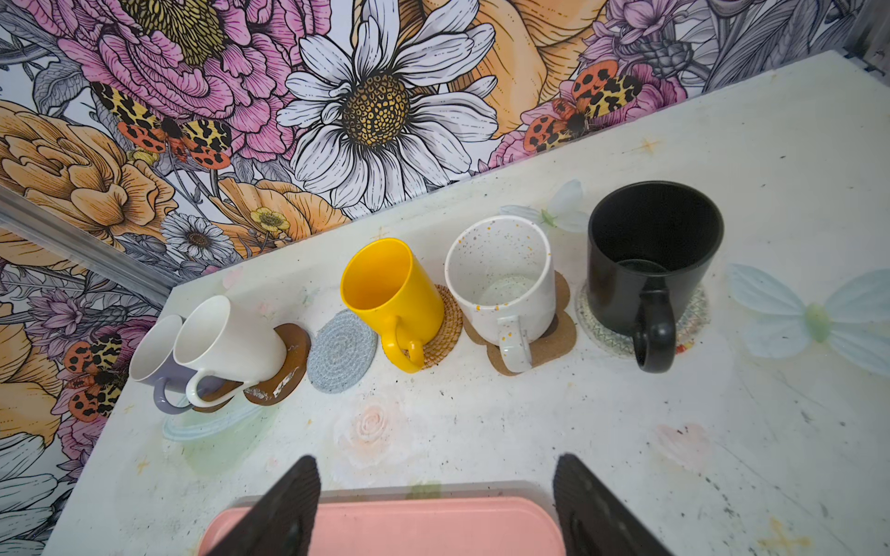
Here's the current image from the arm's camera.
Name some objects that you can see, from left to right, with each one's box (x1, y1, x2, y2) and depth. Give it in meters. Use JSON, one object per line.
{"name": "purple mug", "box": [129, 315, 226, 415], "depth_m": 0.428}
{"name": "white mug", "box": [173, 296, 287, 407], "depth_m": 0.338}
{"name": "pink tray", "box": [198, 497, 565, 556], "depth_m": 0.252}
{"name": "brown wooden coaster", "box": [244, 323, 311, 406], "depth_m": 0.410}
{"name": "gray woven coaster", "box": [307, 310, 379, 394], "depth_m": 0.404}
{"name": "yellow mug", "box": [340, 238, 444, 373], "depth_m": 0.357}
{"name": "brown flower-shaped coaster", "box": [423, 284, 464, 369], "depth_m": 0.358}
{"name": "white mug", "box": [445, 215, 556, 373], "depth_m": 0.340}
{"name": "brown flower-shaped coaster", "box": [464, 272, 577, 376], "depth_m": 0.305}
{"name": "gray woven coaster", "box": [575, 282, 710, 357], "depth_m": 0.270}
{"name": "black mug", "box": [586, 181, 724, 373], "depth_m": 0.273}

